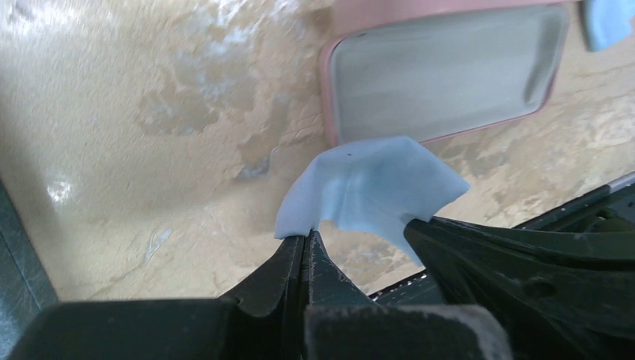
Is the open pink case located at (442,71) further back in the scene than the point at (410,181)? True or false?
true
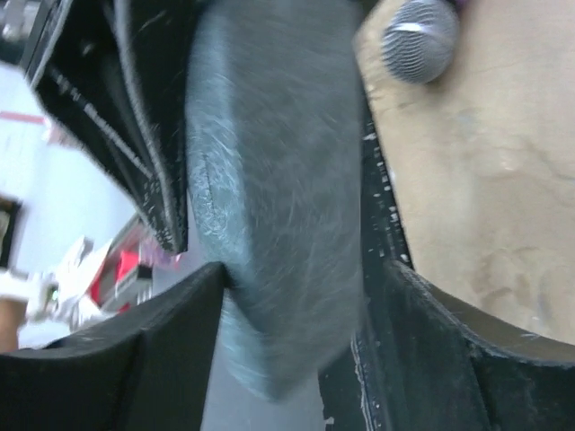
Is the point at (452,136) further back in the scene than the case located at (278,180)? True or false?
true
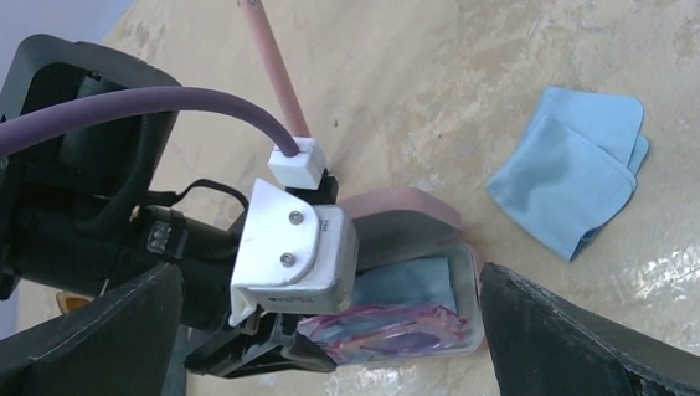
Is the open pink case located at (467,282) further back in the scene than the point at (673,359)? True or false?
true
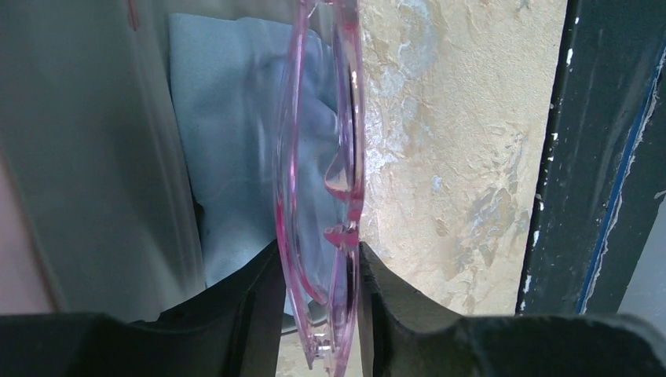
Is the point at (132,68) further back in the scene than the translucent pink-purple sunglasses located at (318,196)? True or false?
false
